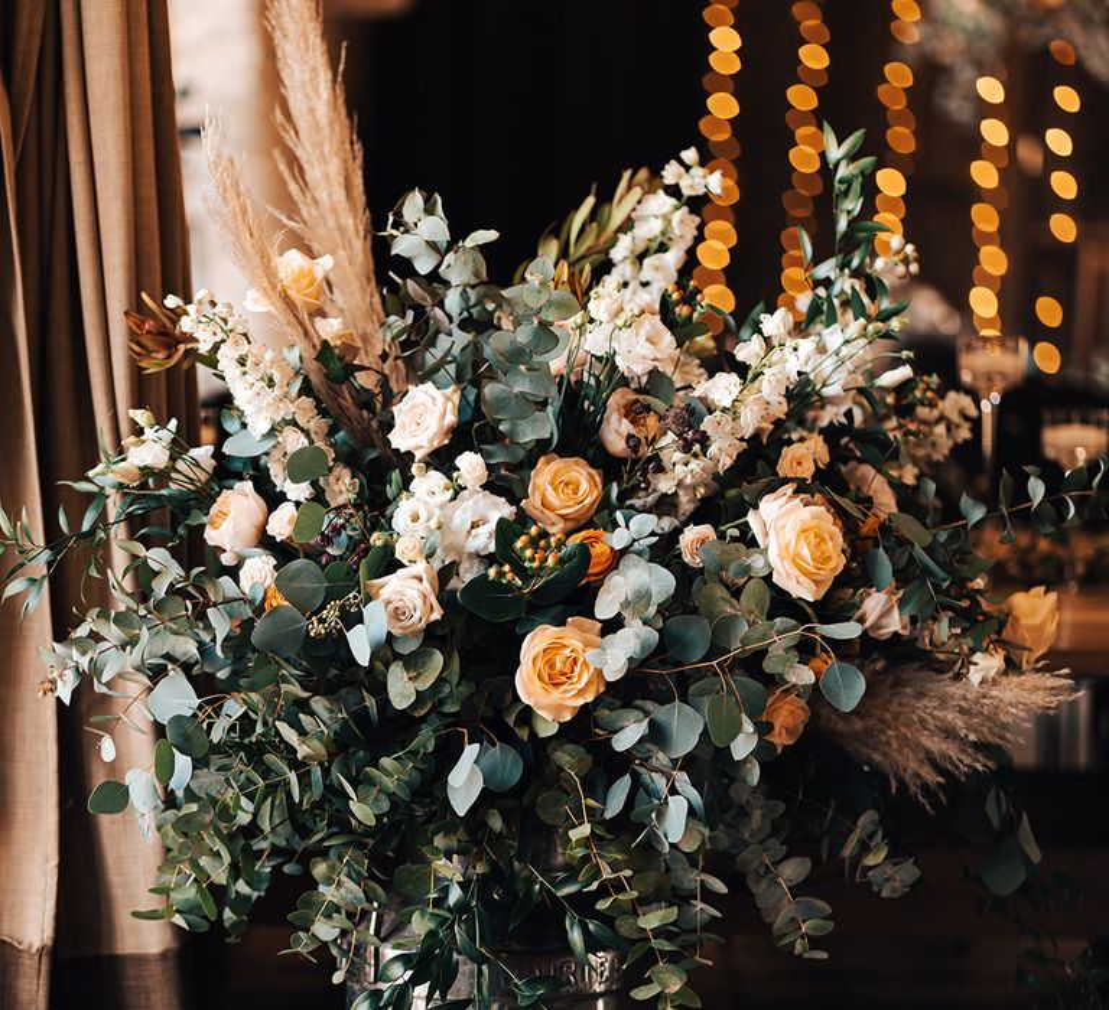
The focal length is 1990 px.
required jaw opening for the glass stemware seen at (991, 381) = 0.09 m
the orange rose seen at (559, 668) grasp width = 0.08 m
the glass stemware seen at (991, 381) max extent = 0.22 m
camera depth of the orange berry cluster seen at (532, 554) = 1.71 m
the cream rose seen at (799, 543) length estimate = 0.10 m
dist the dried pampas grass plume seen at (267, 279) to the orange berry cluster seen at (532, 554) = 0.37 m
